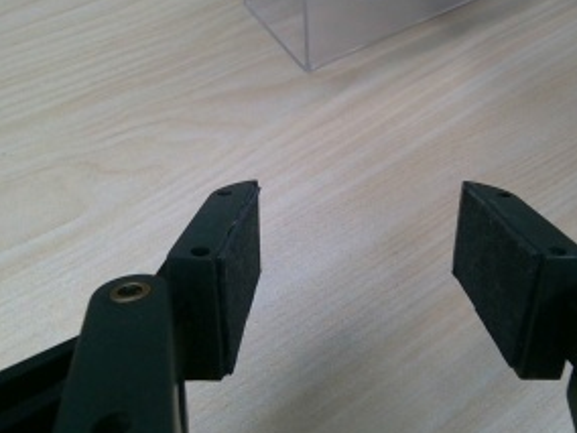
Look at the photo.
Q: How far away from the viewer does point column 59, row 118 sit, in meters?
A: 0.191
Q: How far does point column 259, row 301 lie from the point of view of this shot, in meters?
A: 0.144
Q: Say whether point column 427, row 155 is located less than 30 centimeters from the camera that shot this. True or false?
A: True.
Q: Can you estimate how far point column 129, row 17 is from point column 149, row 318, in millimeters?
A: 202
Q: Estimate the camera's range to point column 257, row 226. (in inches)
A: 4.3
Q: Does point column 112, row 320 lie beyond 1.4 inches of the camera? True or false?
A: True.
